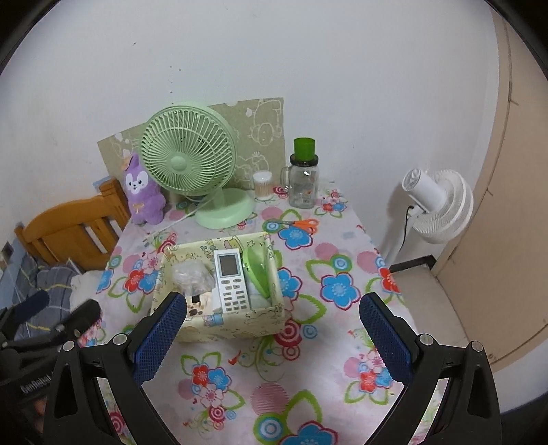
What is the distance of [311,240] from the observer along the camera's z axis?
0.486m

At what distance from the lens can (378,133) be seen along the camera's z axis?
0.584 m

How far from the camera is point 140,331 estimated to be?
0.070 m

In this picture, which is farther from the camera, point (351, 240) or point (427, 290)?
point (427, 290)

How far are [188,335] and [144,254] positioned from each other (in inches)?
11.99

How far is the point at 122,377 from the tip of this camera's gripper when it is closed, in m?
0.100

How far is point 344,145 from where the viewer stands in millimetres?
609

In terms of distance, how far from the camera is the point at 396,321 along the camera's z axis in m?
0.076

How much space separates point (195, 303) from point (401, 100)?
32.30 inches

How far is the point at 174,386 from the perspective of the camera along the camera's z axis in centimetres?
25.7

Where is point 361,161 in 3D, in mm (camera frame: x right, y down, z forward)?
(307, -254, 651)

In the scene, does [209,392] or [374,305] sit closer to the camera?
[374,305]

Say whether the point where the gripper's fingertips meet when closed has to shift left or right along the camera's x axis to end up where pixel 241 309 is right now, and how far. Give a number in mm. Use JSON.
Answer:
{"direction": "left", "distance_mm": 50}

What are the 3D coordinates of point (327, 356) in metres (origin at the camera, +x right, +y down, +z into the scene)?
(0.089, 0.198, 0.292)

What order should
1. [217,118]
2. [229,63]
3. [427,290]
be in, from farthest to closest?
[427,290], [229,63], [217,118]

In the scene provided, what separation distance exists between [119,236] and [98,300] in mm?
421

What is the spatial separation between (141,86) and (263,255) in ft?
1.850

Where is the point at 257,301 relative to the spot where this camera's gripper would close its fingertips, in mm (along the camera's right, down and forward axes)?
(-27, 79, 220)

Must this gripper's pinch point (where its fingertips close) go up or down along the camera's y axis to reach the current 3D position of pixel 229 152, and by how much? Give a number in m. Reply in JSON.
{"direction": "up", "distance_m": 0.194}

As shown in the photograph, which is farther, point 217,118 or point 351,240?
point 351,240

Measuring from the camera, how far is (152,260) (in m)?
0.470

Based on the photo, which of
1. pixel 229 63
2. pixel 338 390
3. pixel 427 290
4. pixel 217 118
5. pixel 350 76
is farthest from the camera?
pixel 427 290

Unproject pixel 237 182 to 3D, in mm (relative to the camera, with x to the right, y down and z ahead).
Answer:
(-111, -167, 656)

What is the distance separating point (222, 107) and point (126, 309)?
56.0 cm

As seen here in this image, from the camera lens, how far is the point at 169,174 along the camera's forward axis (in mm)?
384

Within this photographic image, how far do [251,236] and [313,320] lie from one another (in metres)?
0.187

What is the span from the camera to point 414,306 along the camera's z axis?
103.0 cm
